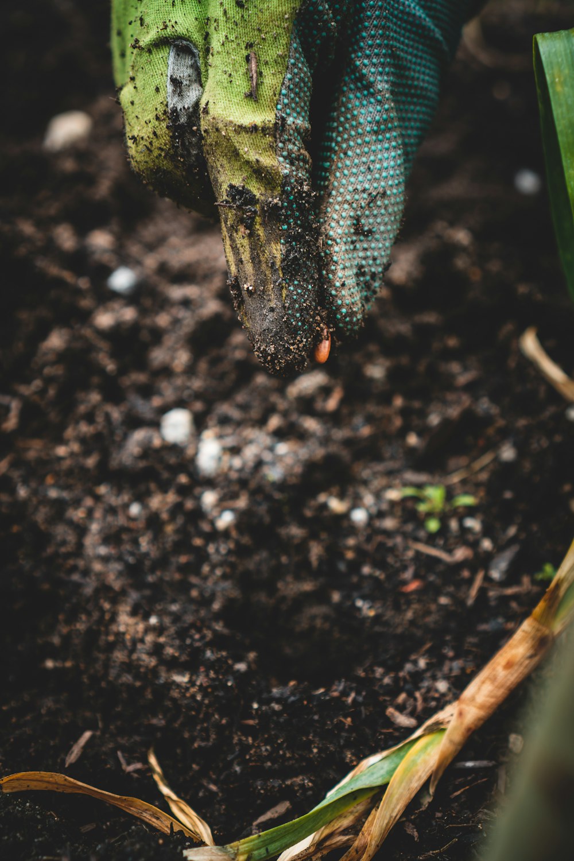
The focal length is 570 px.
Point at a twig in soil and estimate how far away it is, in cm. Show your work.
Location: (443, 554)
Opposite edges: (408, 546), (472, 557)
Size in the image = sqrt((472 - 408)**2 + (557 - 546)**2) = 65 px
Actual size ~ 1.7 cm
Distance from the camera = focal length * actual size / size in the image = 570 * 1.7 / 65 = 14.9 cm
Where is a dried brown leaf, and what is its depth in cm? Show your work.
Location: (180, 806)
Opposite edges: (147, 754), (210, 845)
Size in the image = sqrt((210 - 147)**2 + (845 - 754)**2) = 111 px
Actual size ~ 2.3 cm
Distance from the camera = focal length * actual size / size in the image = 570 * 2.3 / 111 = 11.8 cm
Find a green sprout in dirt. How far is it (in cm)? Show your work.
Location: (435, 503)
Opposite edges: (401, 497), (475, 504)
Size in the image = sqrt((475 - 401)**2 + (504 - 497)**2) = 74 px
Actual size ~ 2.1 cm
Distance from the camera = focal length * actual size / size in the image = 570 * 2.1 / 74 = 16.2 cm
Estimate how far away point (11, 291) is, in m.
0.20
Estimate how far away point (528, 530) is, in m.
0.16
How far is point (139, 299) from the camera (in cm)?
20.3
